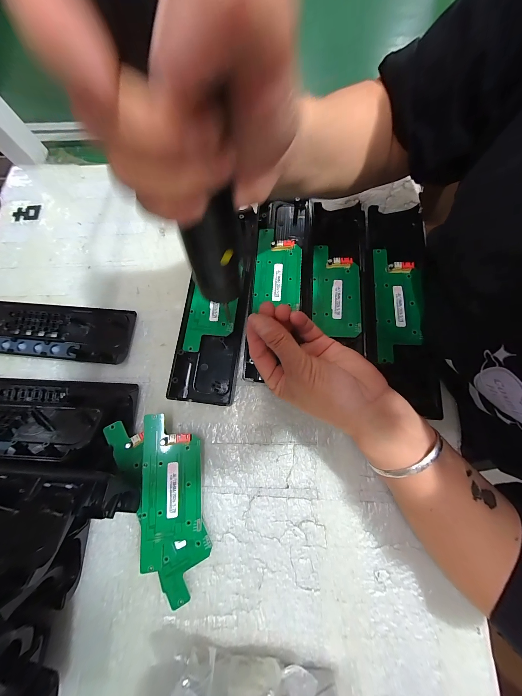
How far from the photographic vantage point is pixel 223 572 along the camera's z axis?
0.755 feet

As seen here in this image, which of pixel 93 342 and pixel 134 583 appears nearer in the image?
pixel 134 583

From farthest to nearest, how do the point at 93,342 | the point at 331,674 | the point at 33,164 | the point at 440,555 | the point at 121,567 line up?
the point at 33,164 > the point at 93,342 > the point at 121,567 > the point at 331,674 > the point at 440,555

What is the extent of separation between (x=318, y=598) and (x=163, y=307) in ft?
1.103

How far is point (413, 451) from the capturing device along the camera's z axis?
0.173m

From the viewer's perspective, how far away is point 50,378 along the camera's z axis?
0.290 m

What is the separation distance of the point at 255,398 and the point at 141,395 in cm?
13.2

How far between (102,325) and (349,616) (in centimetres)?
38.8

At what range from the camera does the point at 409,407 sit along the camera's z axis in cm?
18.3

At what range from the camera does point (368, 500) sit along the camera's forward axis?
0.783ft

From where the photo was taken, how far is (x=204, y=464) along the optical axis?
0.254 meters

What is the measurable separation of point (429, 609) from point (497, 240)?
365mm

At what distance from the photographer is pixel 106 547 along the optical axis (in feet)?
0.797

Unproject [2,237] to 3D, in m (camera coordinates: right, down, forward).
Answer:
(-0.365, -0.155, 0.342)

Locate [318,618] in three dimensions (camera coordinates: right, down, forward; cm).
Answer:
(5.1, 24.1, 21.7)

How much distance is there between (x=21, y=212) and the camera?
0.355 metres

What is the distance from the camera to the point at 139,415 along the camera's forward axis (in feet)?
0.895

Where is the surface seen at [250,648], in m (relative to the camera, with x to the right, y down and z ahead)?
(-0.010, 0.266, 0.215)

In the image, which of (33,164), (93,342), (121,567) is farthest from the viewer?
(33,164)

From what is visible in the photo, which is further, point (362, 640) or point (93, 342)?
point (93, 342)

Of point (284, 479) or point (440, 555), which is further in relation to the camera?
point (284, 479)

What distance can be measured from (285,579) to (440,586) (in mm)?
135

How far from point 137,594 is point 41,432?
0.183 metres
